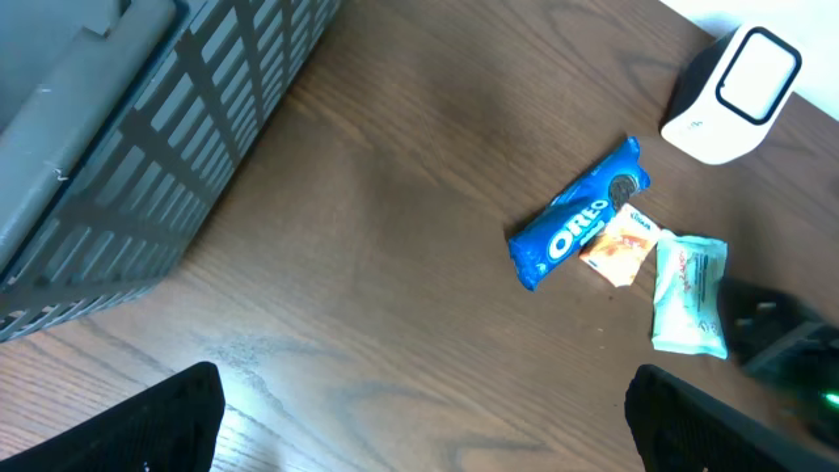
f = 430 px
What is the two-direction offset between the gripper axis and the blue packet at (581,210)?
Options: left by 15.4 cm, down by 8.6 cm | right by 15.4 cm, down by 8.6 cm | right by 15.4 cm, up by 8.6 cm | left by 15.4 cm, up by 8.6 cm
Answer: right by 15.4 cm, down by 8.6 cm
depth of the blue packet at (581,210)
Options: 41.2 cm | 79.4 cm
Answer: 41.2 cm
